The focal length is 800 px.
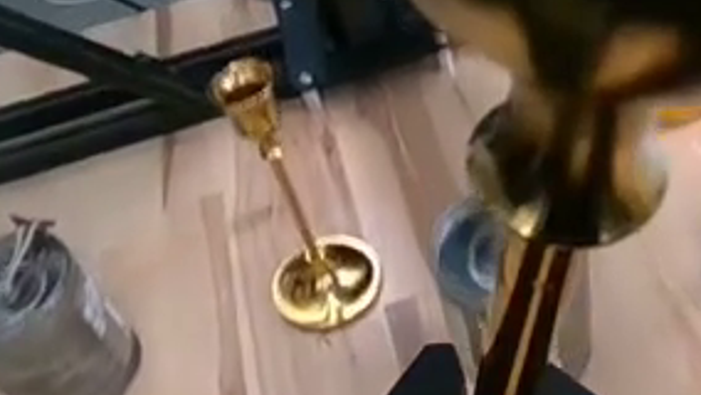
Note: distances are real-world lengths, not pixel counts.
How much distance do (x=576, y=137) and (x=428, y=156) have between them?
498 mm

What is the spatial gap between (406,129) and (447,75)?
6.5 cm

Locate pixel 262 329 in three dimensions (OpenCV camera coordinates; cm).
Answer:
(-5.2, 8.1, 49.2)

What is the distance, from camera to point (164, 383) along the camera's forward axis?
1.580 feet

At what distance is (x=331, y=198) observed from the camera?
1.832 feet

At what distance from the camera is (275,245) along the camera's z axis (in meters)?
0.539

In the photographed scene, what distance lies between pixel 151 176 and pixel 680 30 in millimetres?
586

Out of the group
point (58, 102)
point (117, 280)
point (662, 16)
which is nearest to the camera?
point (662, 16)

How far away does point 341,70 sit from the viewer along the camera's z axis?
2.079ft

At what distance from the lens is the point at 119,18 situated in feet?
2.634

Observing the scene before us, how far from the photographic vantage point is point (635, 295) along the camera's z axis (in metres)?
0.445

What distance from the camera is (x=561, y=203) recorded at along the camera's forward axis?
2.83 inches

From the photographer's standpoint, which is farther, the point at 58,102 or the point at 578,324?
the point at 58,102

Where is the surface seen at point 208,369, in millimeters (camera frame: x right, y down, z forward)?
(-83, 102, 481)

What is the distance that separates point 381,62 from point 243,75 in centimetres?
26.3

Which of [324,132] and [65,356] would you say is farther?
[324,132]

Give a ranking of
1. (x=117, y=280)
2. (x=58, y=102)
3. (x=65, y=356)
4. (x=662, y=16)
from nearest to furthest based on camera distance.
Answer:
(x=662, y=16)
(x=65, y=356)
(x=117, y=280)
(x=58, y=102)

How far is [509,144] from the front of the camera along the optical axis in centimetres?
7.3

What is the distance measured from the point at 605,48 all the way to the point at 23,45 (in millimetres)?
576

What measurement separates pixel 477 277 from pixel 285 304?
164mm

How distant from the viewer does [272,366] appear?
471 millimetres

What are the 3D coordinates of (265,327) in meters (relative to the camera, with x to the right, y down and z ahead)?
(-0.051, 0.079, 0.493)

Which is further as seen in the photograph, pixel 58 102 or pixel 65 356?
pixel 58 102
